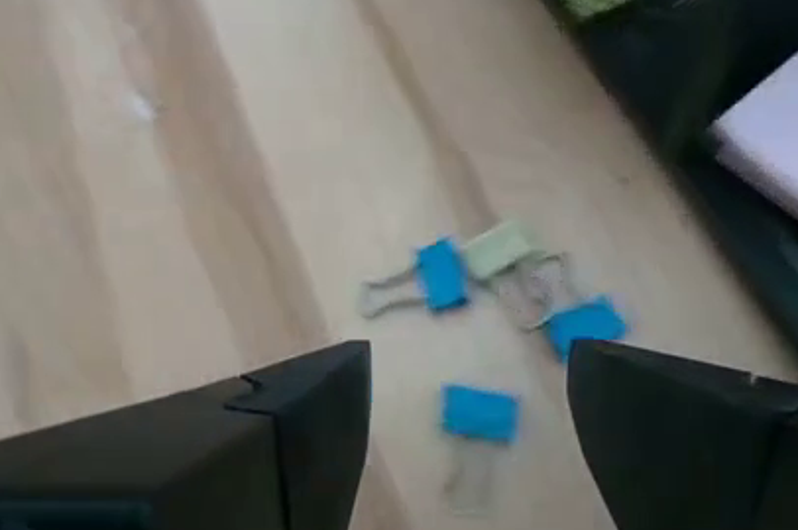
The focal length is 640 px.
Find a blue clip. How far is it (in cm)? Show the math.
Pixel: (590, 320)
Opposite edges: (548, 341), (616, 314)
Size in the image = √((616 - 548)² + (341 - 314)²) = 73 px
Real size ≈ 1.6 cm
Distance = focal length · real size / size in the image = 640 · 1.6 / 73 = 14.0 cm
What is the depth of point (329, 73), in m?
0.176
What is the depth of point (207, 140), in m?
0.170
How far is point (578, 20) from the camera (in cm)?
16.8
